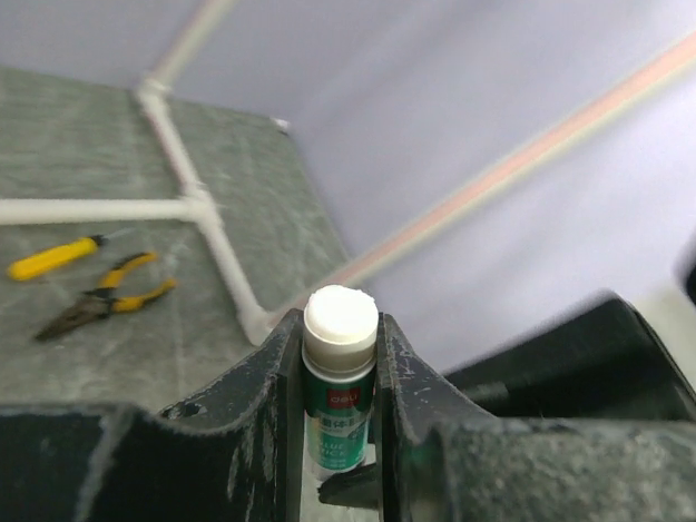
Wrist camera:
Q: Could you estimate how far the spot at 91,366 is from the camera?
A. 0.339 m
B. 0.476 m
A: B.
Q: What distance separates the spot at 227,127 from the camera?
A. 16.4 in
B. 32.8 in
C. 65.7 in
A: B.
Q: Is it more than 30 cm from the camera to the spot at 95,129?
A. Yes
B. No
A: A.
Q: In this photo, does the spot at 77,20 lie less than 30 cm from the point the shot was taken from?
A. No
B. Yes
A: A.
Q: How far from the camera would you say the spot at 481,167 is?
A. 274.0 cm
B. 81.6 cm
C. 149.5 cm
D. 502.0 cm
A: B.
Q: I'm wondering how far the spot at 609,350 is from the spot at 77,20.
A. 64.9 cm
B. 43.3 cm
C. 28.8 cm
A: A.
